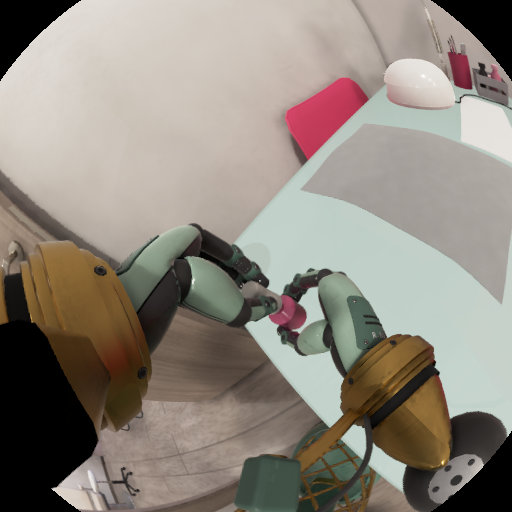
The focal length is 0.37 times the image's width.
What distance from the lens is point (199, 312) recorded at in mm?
81

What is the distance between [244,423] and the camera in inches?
29.14

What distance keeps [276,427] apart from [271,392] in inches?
8.02

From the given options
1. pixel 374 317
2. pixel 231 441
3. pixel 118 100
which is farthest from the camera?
pixel 231 441

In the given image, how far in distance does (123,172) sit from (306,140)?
47.4 cm

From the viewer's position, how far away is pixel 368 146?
0.861ft

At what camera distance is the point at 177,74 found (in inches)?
10.12

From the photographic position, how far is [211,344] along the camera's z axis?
59.0 cm

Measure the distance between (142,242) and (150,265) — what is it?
46.4cm

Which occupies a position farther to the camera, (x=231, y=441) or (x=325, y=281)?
(x=231, y=441)

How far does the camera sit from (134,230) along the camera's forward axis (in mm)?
413

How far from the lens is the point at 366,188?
227 millimetres

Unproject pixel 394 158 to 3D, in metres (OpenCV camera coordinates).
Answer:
(0.226, -0.159, 0.217)

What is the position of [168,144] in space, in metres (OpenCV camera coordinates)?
(-0.205, -0.261, 0.350)

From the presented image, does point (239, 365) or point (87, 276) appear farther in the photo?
point (239, 365)

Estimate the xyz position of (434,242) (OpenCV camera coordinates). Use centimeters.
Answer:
(19.6, -1.5, 13.8)

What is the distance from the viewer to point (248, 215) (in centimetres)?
55.8

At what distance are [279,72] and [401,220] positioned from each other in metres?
0.517

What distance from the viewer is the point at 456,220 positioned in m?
0.125

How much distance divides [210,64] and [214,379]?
46.43 inches

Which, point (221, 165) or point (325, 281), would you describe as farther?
point (221, 165)

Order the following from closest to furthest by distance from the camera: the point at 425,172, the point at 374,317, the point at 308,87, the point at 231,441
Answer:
1. the point at 374,317
2. the point at 425,172
3. the point at 308,87
4. the point at 231,441

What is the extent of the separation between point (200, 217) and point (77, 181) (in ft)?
1.162
